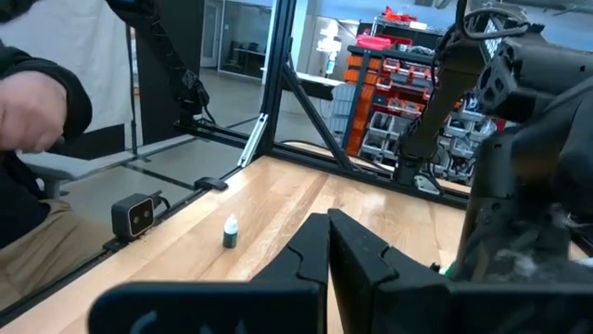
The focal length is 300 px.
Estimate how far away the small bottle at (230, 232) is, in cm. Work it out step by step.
Physical size: about 4.8 cm
Edges: (229, 248), (232, 214)
Size in pixels = sqrt((232 - 229)^2 + (248 - 214)^2) = 34 px
Distance = focal length * physical size / size in pixels = 300 * 4.8 / 34 = 42.4 cm
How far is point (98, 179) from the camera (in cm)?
213.2
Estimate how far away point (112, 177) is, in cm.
218.0
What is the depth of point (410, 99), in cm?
218.0
